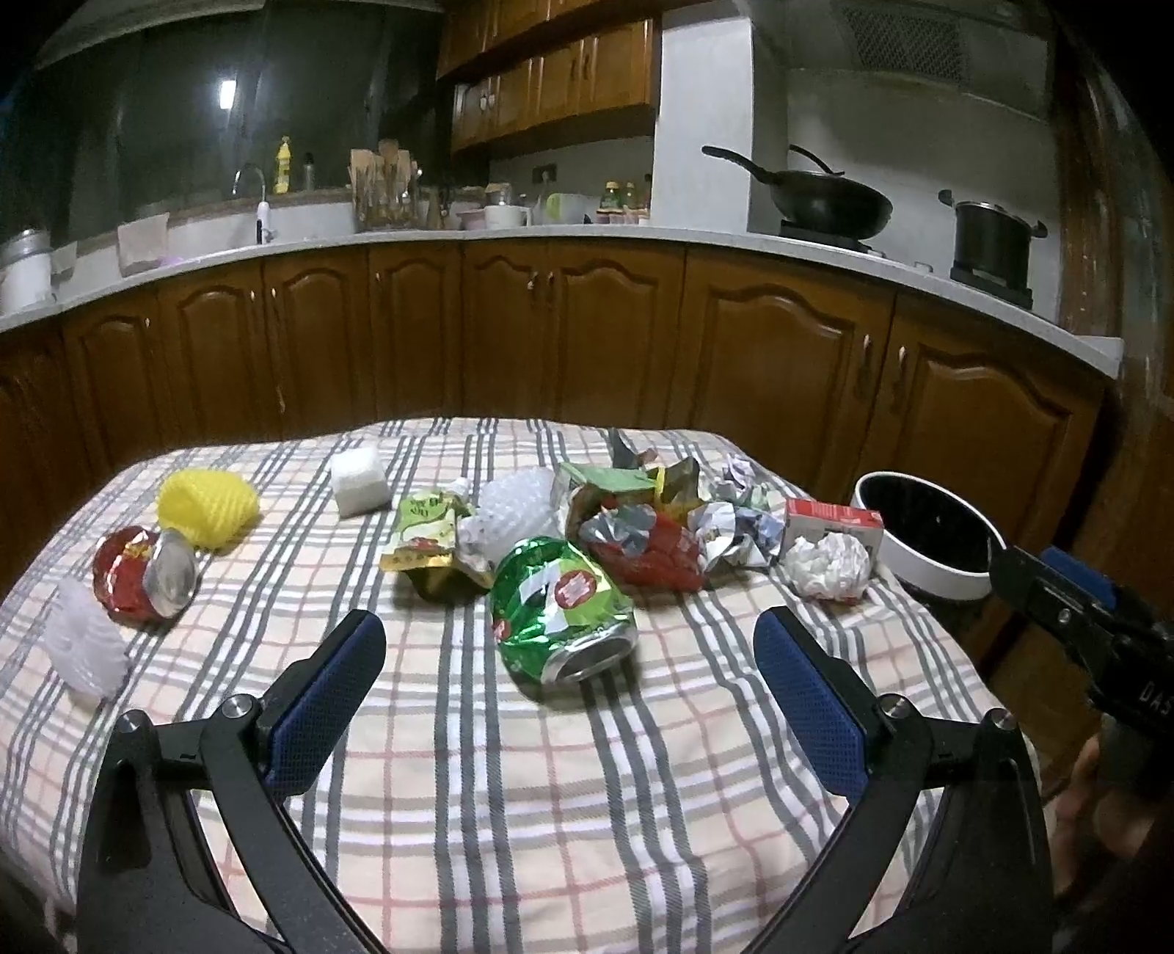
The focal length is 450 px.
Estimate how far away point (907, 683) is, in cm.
21.4
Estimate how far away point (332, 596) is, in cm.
27.3
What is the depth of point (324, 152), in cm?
134.6
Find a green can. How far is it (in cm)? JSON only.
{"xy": [564, 624], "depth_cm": 23.6}
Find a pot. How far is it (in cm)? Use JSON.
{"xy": [829, 203], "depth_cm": 72.9}
